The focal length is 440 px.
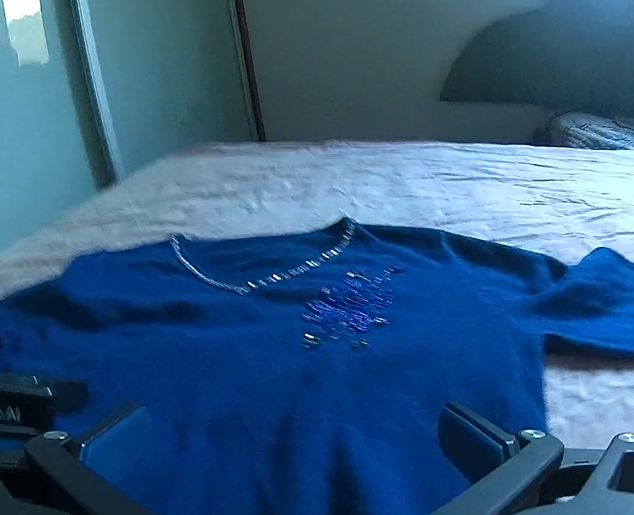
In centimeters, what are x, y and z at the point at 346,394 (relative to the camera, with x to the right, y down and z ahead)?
(1.6, 7.5, 23.7)

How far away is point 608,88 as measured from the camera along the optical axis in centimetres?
121.2

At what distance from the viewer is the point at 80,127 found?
3.329ft

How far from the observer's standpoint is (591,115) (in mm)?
1129

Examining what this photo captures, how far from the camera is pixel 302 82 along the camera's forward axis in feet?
5.404

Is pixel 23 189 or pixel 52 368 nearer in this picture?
pixel 52 368

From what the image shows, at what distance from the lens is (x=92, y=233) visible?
546 mm

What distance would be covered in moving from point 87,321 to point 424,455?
0.286 meters

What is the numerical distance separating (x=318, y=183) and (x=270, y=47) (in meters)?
1.254

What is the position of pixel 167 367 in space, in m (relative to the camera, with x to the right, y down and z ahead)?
(-0.098, 0.071, 0.275)

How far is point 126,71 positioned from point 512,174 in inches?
41.09

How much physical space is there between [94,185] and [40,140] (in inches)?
8.46

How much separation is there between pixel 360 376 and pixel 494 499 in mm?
188

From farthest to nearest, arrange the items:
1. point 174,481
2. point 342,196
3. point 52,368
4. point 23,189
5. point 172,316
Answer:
point 23,189, point 342,196, point 172,316, point 52,368, point 174,481

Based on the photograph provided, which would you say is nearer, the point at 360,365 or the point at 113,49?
the point at 360,365

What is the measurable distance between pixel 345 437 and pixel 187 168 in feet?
2.277

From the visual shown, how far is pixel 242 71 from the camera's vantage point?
1.655 metres

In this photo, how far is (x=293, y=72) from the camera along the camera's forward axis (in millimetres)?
1637

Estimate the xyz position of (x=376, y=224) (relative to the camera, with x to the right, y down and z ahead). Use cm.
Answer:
(6.2, -3.5, 46.6)

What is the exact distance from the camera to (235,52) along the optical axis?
1.607 m

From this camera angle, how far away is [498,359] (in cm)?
24.2

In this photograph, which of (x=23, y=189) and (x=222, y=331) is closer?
(x=222, y=331)

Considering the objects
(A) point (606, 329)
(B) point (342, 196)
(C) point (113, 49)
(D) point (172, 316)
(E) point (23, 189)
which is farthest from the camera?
(C) point (113, 49)
